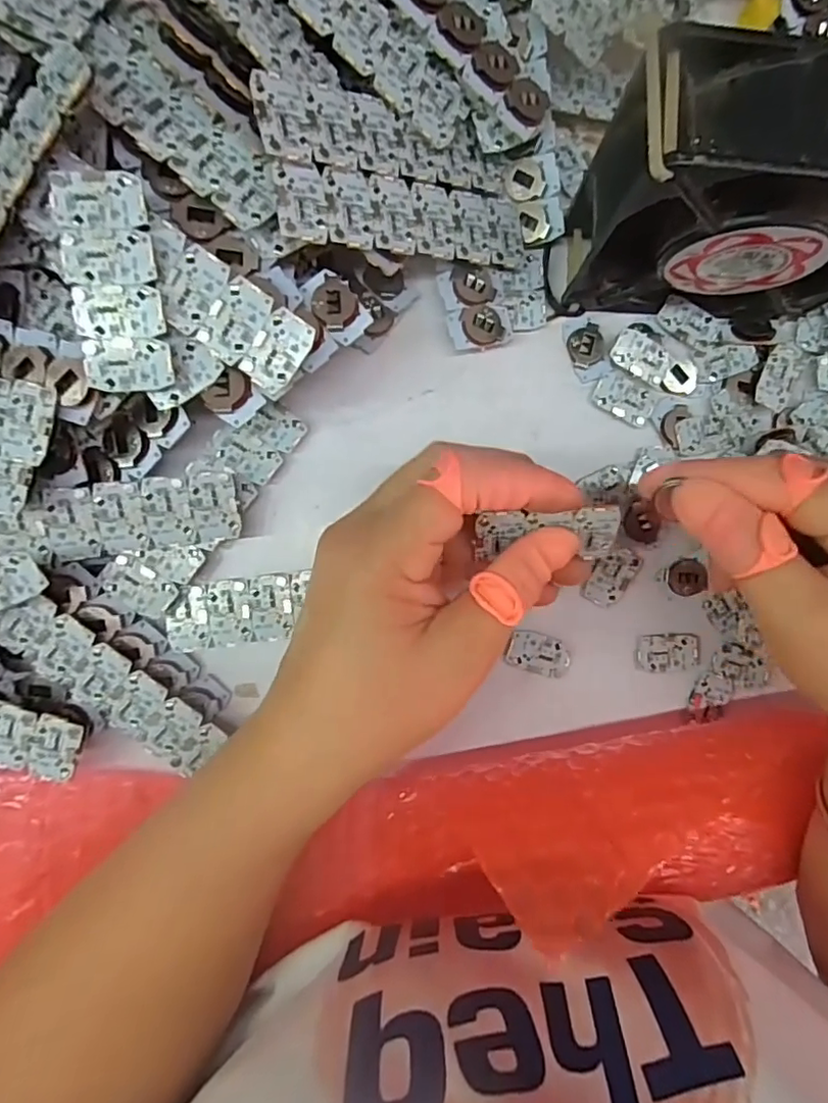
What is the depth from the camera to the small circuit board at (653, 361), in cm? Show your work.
Opposite edges: (615, 339), (697, 385)
Real size across the view ≈ 4.5 cm
Size in pixels = √((697 − 615)² + (385 − 339)²) = 94 px
Focal length ≈ 580 px
Depth = focal length × real size ÷ size in pixels = 580 × 4.5 ÷ 94 = 27.8 cm
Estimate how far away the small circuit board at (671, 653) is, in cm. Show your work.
Opposite edges: (634, 655), (700, 650)
Real size across the view ≈ 3.2 cm
Size in pixels = √((700 − 634)² + (655 − 650)²) = 66 px
Depth = focal length × real size ÷ size in pixels = 580 × 3.2 ÷ 66 = 28.1 cm
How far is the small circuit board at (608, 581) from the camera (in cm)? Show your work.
Opposite edges: (629, 549), (593, 604)
Real size across the view ≈ 3.2 cm
Size in pixels = √((629 − 593)² + (604 − 549)²) = 66 px
Depth = focal length × real size ÷ size in pixels = 580 × 3.2 ÷ 66 = 28.1 cm
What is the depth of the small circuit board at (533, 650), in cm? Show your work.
Opposite edges: (508, 646), (570, 664)
Real size across the view ≈ 3.1 cm
Size in pixels = √((570 − 508)² + (664 − 646)²) = 65 px
Depth = focal length × real size ÷ size in pixels = 580 × 3.1 ÷ 65 = 27.7 cm
